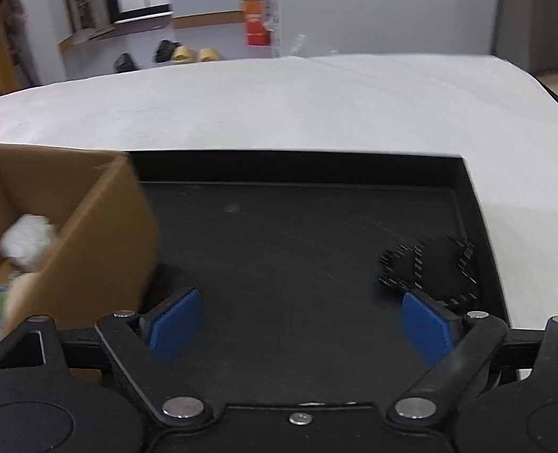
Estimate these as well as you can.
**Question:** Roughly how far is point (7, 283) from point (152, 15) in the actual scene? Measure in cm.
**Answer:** Going straight from point (7, 283) to point (152, 15) covers 276.6 cm.

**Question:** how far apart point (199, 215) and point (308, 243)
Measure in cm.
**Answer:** The distance of point (199, 215) from point (308, 243) is about 8.3 cm.

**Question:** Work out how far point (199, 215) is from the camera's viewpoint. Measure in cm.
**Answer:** By my estimate, point (199, 215) is 28.1 cm from the camera.

